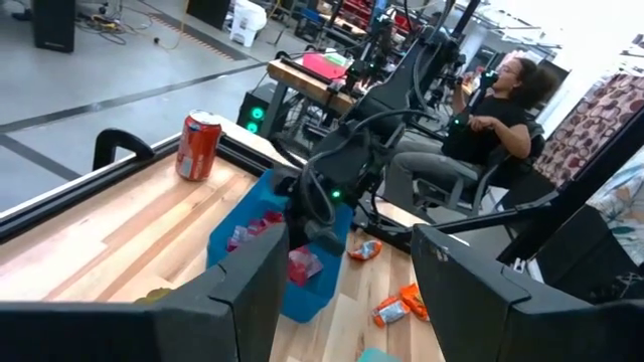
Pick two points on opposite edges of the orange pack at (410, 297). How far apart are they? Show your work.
Actual span ≈ 5.8 cm
Opposite edges: (406, 285), (418, 317)
Span in the image = √((418 - 406)² + (317 - 285)²) = 34 px
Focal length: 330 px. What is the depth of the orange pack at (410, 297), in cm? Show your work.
Depth = focal length × actual span / span in the image = 330 × 5.8 / 34 = 56.3 cm
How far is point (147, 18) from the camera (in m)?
4.231
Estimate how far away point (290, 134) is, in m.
2.688
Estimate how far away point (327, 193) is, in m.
0.428
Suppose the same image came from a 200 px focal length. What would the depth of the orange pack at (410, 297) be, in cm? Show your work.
Depth = focal length × actual span / span in the image = 200 × 5.8 / 34 = 34.1 cm
